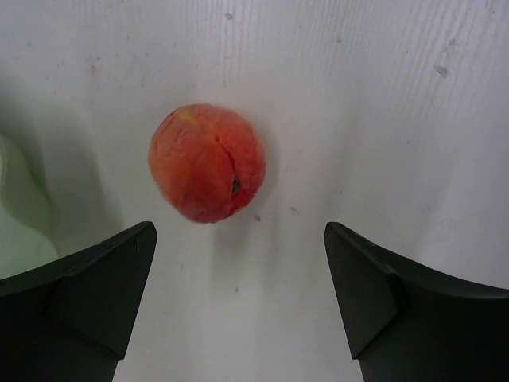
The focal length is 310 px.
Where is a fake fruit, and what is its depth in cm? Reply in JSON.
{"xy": [207, 163], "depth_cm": 14.7}
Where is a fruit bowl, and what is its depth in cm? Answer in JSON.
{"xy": [16, 231], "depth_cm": 17.1}
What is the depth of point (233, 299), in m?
0.26
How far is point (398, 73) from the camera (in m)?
0.17
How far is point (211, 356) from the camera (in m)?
0.29
